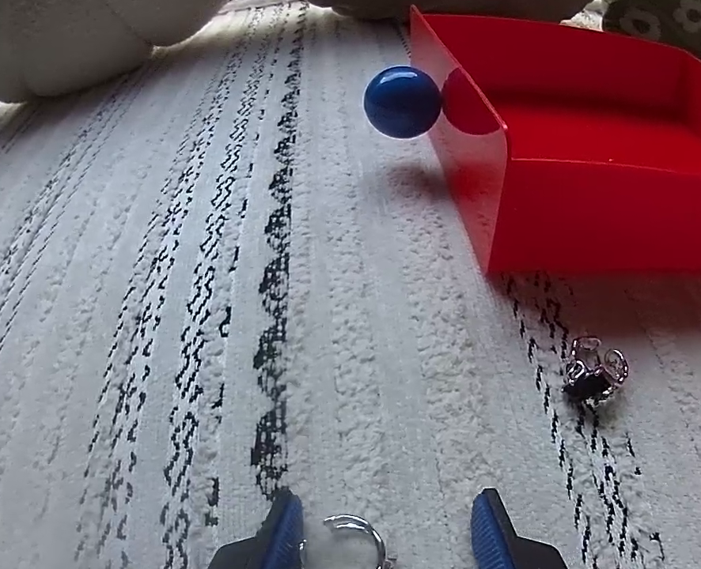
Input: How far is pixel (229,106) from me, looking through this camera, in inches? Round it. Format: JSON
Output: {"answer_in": 12}
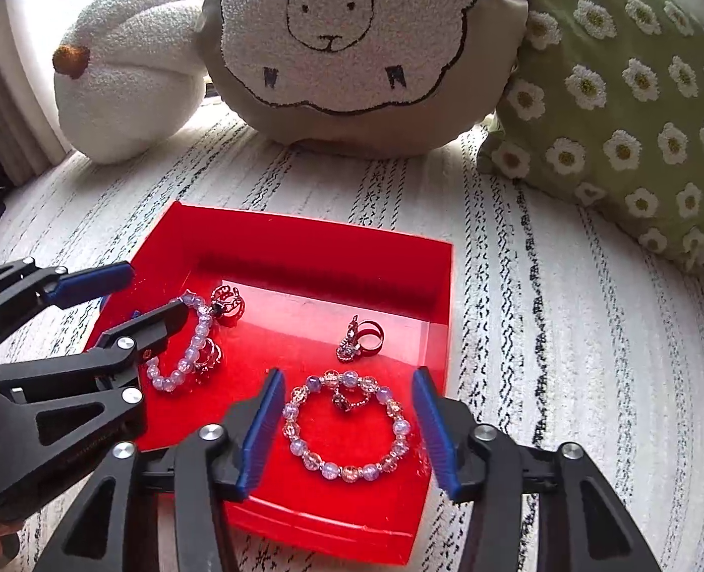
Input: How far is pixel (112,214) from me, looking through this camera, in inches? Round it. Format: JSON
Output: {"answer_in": 11}
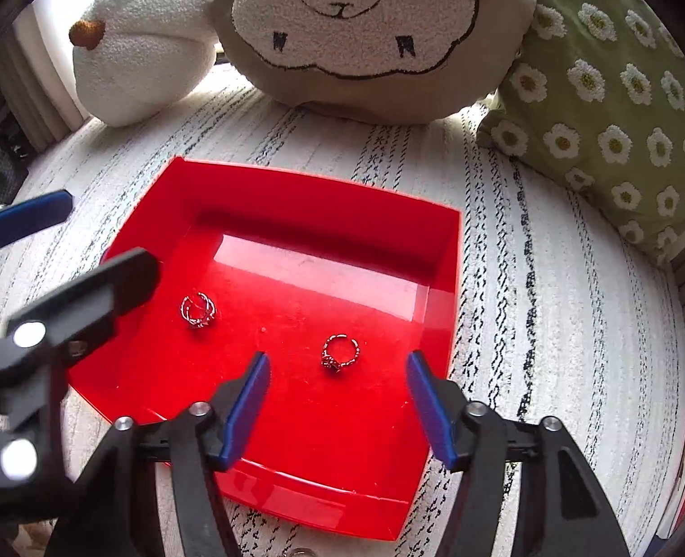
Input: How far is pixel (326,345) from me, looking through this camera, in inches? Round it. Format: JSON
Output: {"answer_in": 7}
